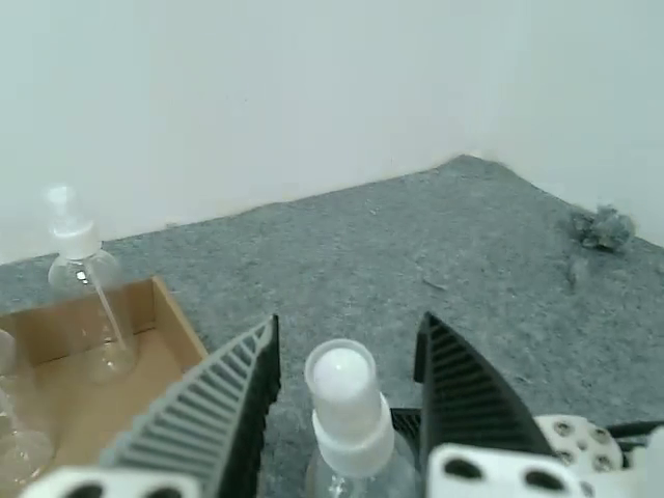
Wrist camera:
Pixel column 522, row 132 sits 74.3 centimetres from the camera.
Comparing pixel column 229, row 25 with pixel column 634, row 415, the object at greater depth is pixel column 229, row 25.
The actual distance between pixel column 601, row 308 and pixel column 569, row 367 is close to 11.4 centimetres.
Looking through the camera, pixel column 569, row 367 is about 43.4 centimetres away.
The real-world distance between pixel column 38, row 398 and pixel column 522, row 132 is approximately 71.7 centimetres.
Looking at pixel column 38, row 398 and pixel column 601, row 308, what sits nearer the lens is pixel column 38, row 398.
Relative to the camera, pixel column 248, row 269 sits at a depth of 50.7 centimetres.
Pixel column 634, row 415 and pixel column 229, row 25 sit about 52.5 centimetres from each other.
